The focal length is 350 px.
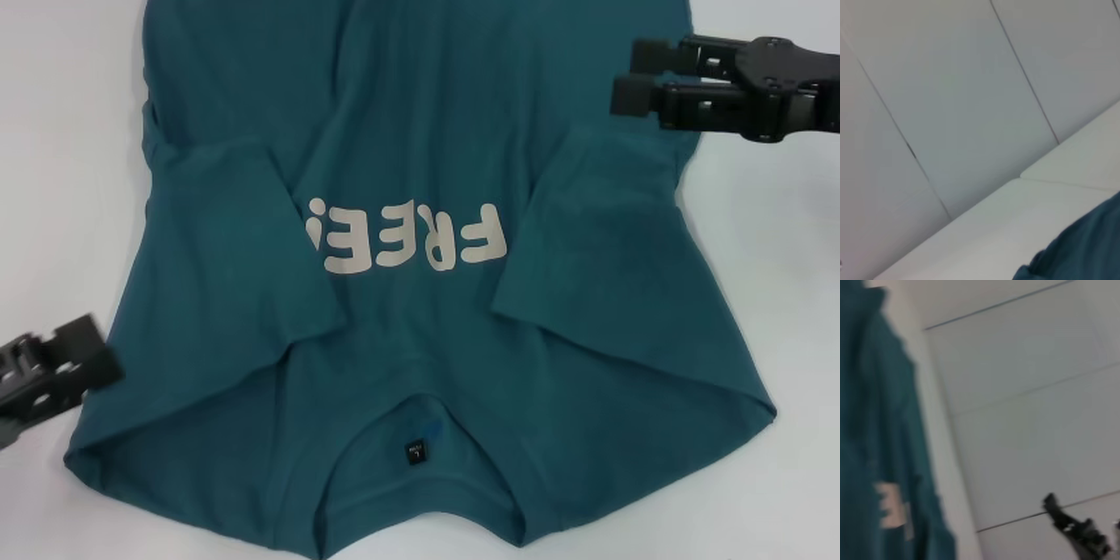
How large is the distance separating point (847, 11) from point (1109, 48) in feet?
2.59

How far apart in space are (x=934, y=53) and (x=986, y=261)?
0.56 m

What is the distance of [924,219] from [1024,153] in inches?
14.05

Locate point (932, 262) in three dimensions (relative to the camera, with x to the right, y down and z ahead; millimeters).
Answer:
(-105, 274, 792)

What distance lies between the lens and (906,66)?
0.93 m

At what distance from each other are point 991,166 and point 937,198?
0.19 meters

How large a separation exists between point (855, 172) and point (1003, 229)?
405 mm

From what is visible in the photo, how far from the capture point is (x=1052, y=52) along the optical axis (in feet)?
3.53

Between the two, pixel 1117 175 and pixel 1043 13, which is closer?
pixel 1117 175

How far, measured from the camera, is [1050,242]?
570 millimetres

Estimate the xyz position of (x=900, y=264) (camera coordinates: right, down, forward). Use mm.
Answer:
(-198, 310, 877)

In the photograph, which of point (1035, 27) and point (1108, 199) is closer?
point (1108, 199)

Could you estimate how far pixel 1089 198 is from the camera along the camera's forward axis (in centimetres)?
68.9

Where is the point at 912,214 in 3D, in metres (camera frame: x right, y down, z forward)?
(-0.185, 0.206, 0.967)

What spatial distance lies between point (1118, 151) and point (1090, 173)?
0.09m

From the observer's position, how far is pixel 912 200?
0.96m

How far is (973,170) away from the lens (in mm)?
1036

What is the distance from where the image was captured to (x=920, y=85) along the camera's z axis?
952 mm

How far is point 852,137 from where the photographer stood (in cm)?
89.2

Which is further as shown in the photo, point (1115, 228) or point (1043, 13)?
point (1043, 13)

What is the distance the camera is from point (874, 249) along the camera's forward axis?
3.023 ft
